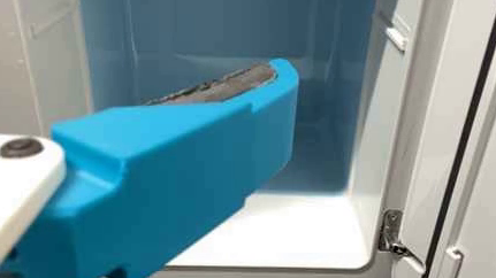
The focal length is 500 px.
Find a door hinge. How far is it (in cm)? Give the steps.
Position in the image: (390, 242)
Opposite edges: (393, 210), (393, 253)
Size in the image = 253 - 210 = 43 px
True size ≈ 2.7 cm
Distance = focal length * true size / size in the image = 500 * 2.7 / 43 = 31.4 cm
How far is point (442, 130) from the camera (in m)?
0.273
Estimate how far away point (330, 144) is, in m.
0.480
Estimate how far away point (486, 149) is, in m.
0.253
